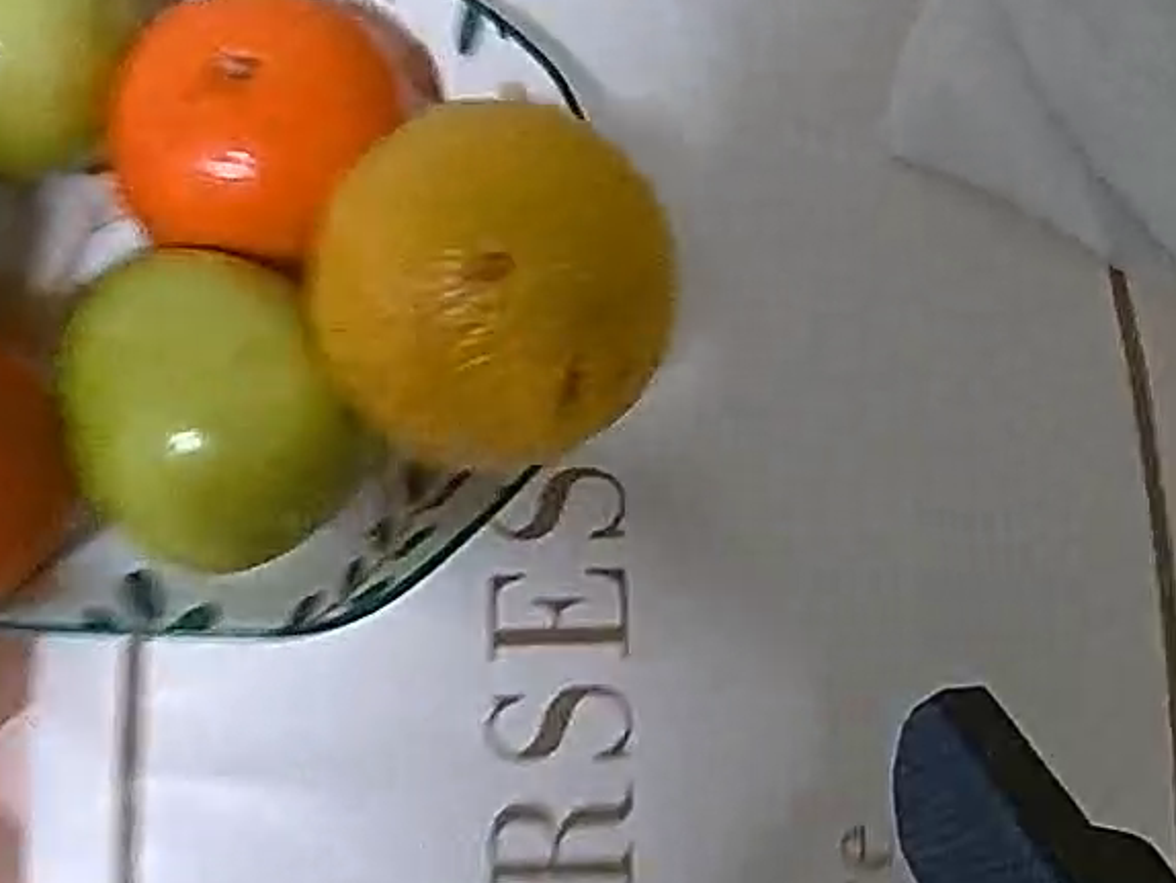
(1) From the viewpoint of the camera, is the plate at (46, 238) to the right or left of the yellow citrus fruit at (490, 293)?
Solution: left
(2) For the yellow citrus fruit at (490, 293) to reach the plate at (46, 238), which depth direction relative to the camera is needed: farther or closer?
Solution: farther
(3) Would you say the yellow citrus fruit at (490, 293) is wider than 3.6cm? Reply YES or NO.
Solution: YES.
